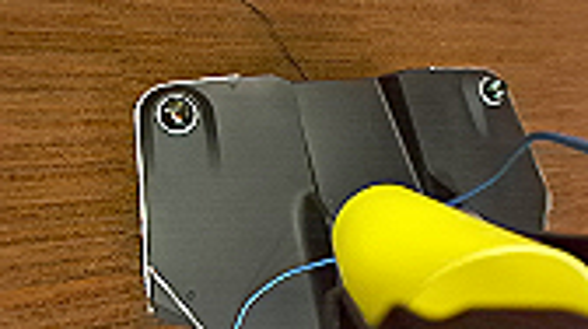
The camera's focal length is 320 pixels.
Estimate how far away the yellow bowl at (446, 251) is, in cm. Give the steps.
True size ~ 8.9 cm
Edges: (338, 257), (547, 246)
Apparent size = sqrt((547 - 338)**2 + (257 - 246)**2) = 209 px
Distance from the camera = focal length * true size / apparent size = 320 * 8.9 / 209 = 13.6 cm
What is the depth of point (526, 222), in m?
0.534
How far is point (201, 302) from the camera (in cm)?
37.6
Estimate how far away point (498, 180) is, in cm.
53.2
